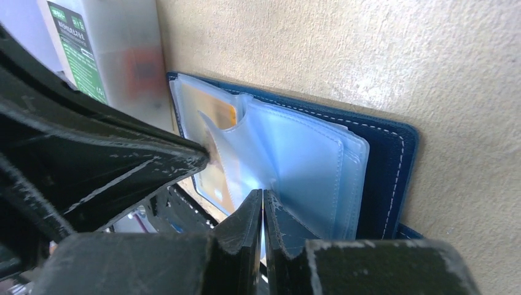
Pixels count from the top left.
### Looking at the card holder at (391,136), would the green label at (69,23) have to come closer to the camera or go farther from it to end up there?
closer

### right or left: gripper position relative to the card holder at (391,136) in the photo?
left

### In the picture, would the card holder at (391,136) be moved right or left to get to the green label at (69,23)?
left

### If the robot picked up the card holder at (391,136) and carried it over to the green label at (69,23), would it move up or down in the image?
up

